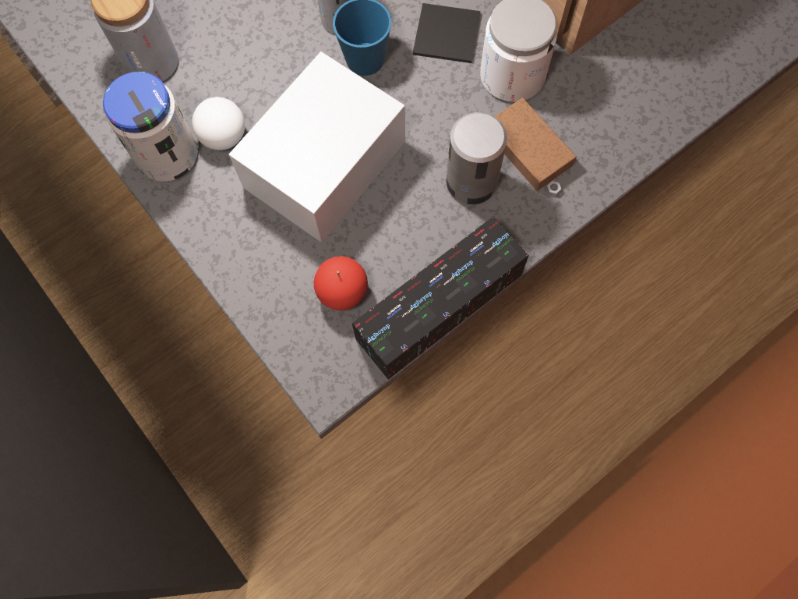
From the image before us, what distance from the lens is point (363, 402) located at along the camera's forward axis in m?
0.986

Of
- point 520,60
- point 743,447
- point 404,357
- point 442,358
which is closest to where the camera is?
point 743,447

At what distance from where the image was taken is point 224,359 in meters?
1.666

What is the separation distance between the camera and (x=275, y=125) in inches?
38.95

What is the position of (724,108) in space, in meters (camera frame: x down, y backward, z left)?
(-0.254, -1.091, -0.433)

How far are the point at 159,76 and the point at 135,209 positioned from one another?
0.729 metres

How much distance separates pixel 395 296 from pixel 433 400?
727 mm

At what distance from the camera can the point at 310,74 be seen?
1011 millimetres

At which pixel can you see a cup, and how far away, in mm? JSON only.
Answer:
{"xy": [362, 30], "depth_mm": 1106}

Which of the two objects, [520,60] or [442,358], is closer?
[520,60]

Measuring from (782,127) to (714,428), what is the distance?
3.625 feet

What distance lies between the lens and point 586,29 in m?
1.086

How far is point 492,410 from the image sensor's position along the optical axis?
162.6 cm

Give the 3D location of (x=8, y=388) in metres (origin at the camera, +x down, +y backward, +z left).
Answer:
(0.108, -0.999, 0.477)

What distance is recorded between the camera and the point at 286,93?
1.003 metres

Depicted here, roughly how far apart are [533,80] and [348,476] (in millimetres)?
866

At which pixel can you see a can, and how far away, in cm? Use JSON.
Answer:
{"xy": [475, 157], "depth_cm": 93.8}

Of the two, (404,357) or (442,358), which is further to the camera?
(442,358)

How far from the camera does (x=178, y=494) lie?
1506 millimetres
